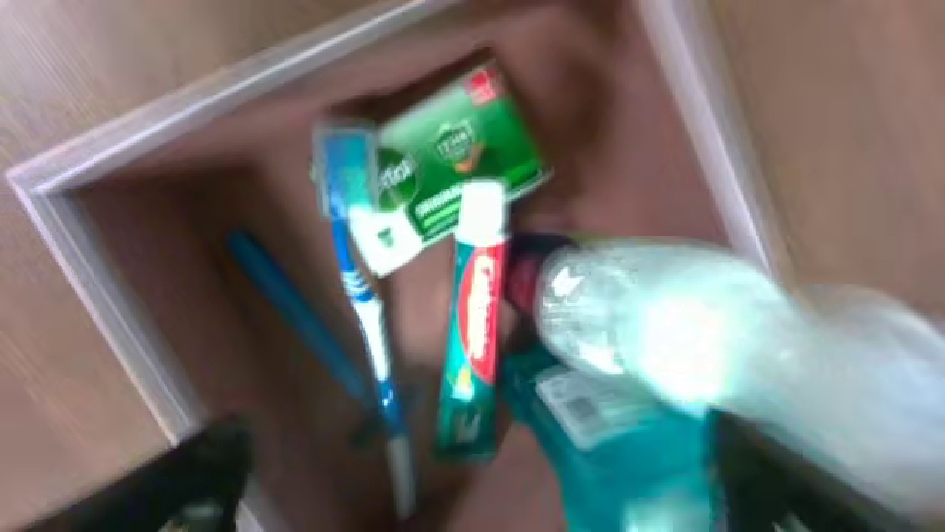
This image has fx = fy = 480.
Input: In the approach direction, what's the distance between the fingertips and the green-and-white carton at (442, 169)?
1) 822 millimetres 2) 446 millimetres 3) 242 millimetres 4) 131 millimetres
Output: 4)
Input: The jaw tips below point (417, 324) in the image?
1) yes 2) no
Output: 1)
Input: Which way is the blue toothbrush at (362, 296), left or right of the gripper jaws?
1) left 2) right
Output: 1)
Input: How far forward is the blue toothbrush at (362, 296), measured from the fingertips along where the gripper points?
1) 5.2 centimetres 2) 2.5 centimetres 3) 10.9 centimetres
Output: 3)
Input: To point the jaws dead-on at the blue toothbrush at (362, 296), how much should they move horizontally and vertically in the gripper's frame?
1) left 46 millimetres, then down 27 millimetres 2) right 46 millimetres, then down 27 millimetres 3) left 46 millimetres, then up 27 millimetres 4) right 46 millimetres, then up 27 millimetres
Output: 1)
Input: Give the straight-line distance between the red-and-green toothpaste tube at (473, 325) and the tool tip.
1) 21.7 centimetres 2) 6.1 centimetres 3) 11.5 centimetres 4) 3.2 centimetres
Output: 3)
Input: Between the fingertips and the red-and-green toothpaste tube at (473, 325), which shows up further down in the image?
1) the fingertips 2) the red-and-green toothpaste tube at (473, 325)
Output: 1)
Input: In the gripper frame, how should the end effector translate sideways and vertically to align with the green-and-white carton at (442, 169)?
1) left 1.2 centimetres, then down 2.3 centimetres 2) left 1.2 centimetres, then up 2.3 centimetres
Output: 2)
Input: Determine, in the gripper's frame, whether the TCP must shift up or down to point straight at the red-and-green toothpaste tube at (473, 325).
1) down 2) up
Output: 1)
